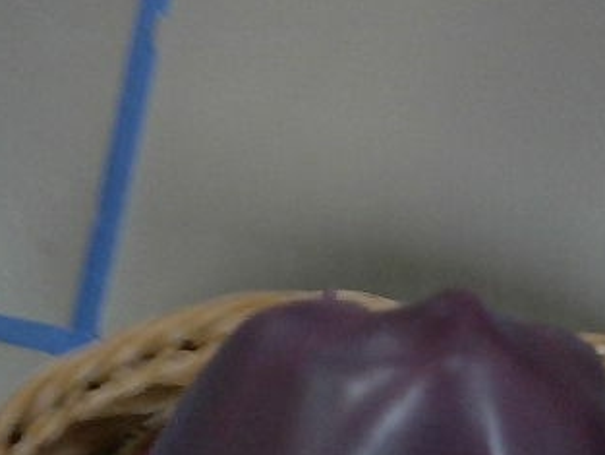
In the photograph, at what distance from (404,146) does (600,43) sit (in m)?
0.077

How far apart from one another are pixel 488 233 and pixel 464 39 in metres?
0.068

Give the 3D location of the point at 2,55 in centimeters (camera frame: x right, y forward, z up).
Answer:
(-10.0, 30.4, 5.7)

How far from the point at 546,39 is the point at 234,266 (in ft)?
0.441

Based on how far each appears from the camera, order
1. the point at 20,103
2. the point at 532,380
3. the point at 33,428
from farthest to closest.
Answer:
1. the point at 20,103
2. the point at 33,428
3. the point at 532,380

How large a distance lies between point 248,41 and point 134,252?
0.270 feet

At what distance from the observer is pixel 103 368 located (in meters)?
0.244

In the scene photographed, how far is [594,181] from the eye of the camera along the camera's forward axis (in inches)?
12.80

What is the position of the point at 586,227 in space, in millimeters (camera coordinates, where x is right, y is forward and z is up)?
(102, 326, 0)

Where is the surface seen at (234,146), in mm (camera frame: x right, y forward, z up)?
(-23, 313, 28)

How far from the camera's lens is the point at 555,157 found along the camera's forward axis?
323mm

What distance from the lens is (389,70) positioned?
0.316m

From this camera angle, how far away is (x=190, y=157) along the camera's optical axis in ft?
1.023

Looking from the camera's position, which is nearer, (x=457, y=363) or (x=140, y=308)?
(x=457, y=363)

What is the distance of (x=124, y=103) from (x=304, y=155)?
6.4cm

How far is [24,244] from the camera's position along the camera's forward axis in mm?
309

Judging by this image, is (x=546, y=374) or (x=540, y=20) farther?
(x=540, y=20)

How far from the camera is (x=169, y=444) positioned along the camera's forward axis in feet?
0.522

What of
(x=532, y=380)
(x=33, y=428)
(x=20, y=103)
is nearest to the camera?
(x=532, y=380)

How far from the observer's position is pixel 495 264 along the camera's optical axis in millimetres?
324

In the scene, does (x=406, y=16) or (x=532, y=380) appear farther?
(x=406, y=16)

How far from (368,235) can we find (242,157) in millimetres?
52

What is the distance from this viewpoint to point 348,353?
6.29 inches
